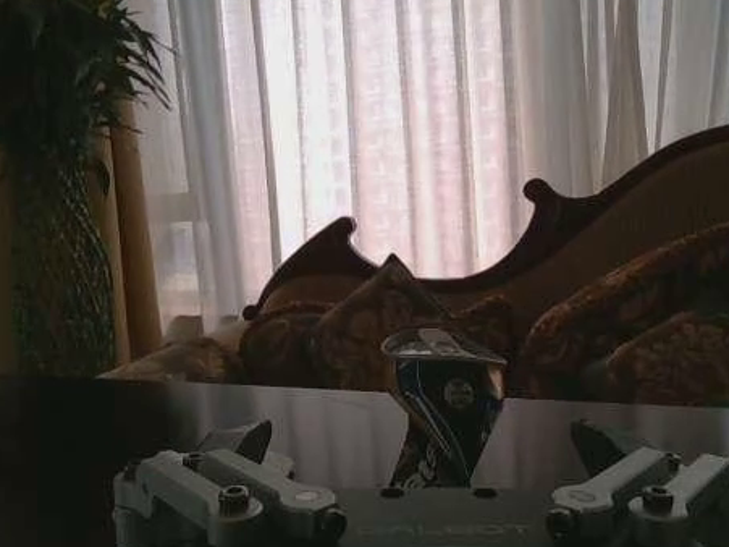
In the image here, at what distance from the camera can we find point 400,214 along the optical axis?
7.824 feet

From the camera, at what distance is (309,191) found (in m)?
2.491

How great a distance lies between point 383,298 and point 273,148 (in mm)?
1230

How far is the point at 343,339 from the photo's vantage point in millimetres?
1464

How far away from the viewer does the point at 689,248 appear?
1302 mm

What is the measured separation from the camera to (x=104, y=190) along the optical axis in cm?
217.1

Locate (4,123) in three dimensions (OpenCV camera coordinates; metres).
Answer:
(-1.079, -0.448, 1.942)

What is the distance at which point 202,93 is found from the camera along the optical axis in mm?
2589

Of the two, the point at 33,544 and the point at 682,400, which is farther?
the point at 682,400

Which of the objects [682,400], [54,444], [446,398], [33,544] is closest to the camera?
[446,398]

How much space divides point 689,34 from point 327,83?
1254 millimetres

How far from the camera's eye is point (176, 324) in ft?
9.200

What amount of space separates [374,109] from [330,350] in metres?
1.195

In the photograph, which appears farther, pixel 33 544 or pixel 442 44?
pixel 442 44

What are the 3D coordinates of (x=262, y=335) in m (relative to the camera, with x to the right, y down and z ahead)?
(-0.260, 0.161, 1.636)

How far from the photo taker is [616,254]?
152.8cm

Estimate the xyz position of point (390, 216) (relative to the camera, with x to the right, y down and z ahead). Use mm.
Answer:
(99, -216, 2398)

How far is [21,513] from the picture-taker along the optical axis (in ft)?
1.146

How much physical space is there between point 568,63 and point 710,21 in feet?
1.478

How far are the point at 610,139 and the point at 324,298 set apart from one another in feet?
3.643

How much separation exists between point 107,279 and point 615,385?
1.628 metres

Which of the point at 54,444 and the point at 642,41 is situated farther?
the point at 642,41

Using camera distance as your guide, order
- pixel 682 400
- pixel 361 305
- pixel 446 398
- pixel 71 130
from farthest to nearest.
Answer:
pixel 71 130 → pixel 361 305 → pixel 682 400 → pixel 446 398
